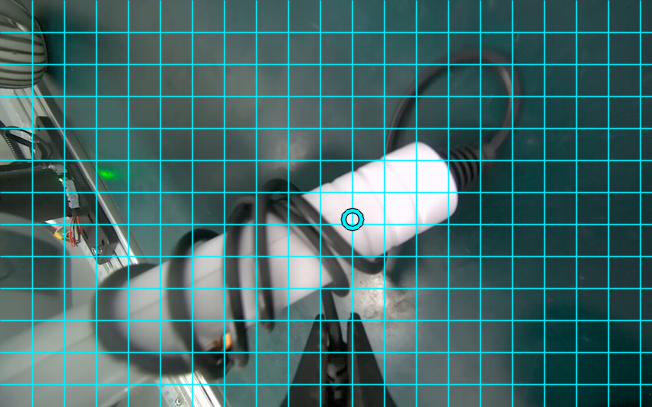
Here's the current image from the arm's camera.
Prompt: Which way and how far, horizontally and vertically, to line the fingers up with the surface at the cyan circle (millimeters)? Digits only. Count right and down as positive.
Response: (+6, -45)

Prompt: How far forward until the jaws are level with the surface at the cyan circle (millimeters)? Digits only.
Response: 7

